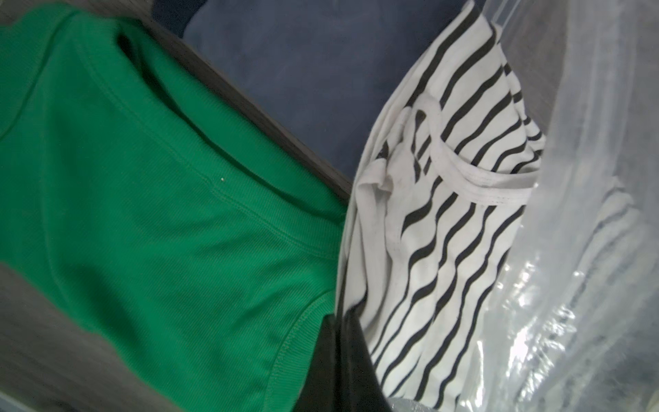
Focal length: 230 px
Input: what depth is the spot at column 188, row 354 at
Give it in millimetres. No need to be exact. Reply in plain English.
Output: It's about 167mm away.
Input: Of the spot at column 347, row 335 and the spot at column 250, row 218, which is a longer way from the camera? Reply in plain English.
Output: I'd go with the spot at column 250, row 218.
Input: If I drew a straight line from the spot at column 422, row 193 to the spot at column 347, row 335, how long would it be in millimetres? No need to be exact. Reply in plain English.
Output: Straight line: 99mm.
